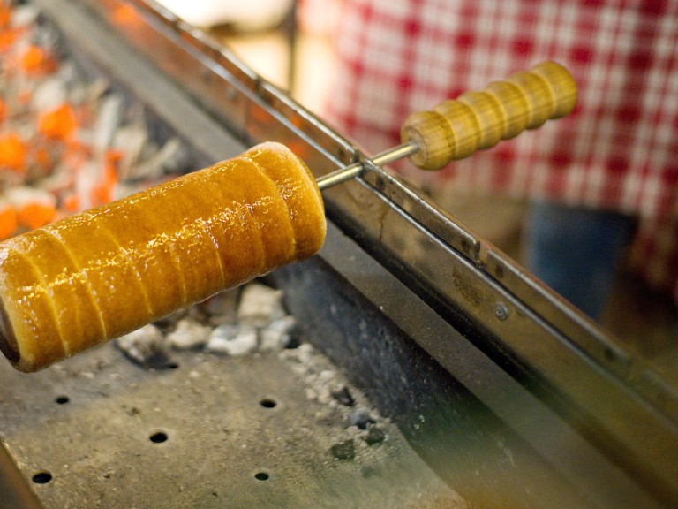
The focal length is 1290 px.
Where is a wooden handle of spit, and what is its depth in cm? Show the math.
Position in the image: (490, 114)
Edges: (403, 141), (573, 79)
Size in the image = √((573 − 403)² + (141 − 79)²) = 181 px
True size ≈ 15.2 cm
Depth = focal length × true size ÷ size in the image = 1290 × 15.2 ÷ 181 = 108.3 cm
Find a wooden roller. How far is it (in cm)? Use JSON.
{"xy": [211, 229], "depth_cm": 91.0}
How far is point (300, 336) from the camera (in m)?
1.13
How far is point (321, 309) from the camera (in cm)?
110.6
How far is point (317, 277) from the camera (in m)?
1.10
